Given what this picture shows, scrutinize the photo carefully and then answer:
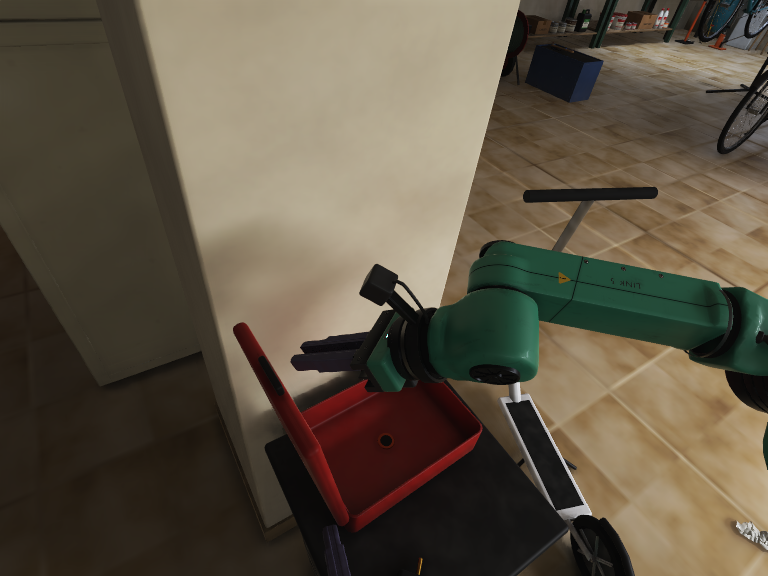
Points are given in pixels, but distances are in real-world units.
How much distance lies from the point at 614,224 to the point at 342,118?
99.65 inches

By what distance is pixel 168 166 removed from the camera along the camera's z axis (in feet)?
1.555

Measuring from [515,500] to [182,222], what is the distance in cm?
68.9

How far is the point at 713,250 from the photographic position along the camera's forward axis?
246.2 centimetres

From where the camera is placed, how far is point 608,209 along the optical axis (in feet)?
8.838

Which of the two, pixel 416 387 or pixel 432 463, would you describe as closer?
pixel 432 463

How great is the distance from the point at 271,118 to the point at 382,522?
2.037ft

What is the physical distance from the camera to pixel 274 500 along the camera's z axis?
3.384 feet

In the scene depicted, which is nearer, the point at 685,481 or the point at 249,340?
the point at 249,340

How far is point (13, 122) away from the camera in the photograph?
2.869 ft

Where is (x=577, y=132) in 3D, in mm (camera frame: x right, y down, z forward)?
(1641, -1318, 3618)

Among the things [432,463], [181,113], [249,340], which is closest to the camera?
[181,113]

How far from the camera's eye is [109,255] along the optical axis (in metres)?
1.153

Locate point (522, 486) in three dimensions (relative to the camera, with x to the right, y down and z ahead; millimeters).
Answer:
(246, 353, 759)

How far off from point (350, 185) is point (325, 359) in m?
0.235

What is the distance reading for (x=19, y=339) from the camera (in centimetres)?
155.4

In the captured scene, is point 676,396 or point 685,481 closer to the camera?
point 685,481

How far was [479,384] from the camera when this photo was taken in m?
1.609

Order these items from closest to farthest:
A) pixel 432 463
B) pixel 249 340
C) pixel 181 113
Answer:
pixel 181 113 → pixel 249 340 → pixel 432 463

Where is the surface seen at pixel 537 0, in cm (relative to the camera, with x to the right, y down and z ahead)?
(211.3, -395.8, 587.6)

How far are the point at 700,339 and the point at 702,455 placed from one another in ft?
4.850

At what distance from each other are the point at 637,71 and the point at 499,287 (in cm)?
648.0

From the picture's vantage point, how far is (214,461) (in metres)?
1.302
